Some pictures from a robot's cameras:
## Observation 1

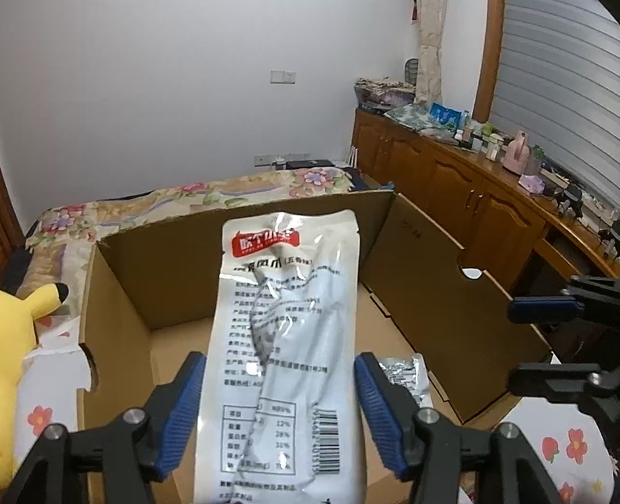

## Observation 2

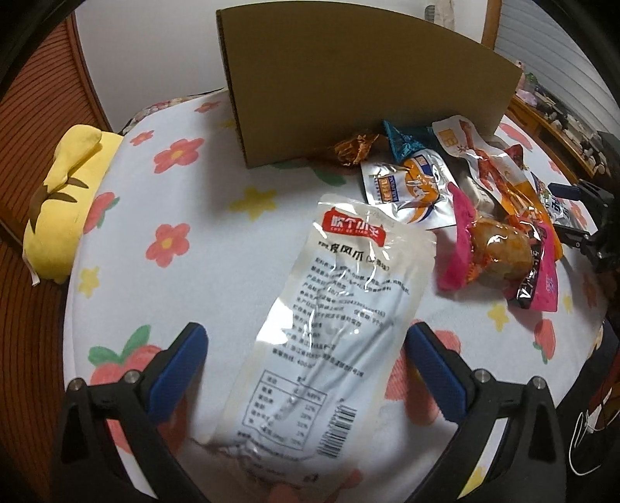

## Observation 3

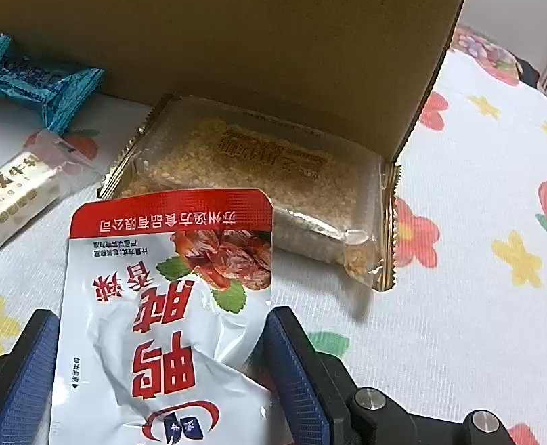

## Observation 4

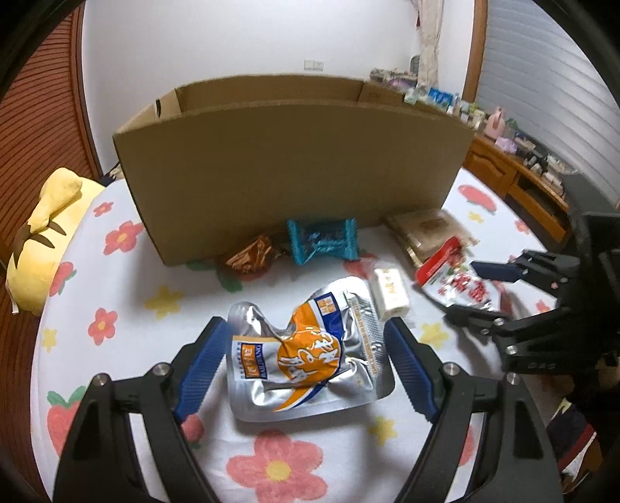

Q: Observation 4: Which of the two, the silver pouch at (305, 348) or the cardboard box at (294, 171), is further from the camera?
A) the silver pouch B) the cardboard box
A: B) the cardboard box
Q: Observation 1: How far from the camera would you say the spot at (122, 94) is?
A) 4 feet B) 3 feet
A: A) 4 feet
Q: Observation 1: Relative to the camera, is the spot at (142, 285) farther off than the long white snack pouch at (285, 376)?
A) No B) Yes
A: B) Yes
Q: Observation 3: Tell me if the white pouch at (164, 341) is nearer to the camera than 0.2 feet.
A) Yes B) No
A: B) No
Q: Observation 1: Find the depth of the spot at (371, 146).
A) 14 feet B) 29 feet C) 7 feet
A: C) 7 feet
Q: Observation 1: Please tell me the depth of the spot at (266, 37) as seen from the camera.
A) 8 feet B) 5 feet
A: B) 5 feet
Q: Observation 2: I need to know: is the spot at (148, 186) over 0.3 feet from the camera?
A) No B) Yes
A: B) Yes
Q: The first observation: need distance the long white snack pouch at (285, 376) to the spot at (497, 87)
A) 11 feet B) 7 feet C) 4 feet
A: B) 7 feet
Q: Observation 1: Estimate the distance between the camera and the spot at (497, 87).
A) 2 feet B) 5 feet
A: B) 5 feet
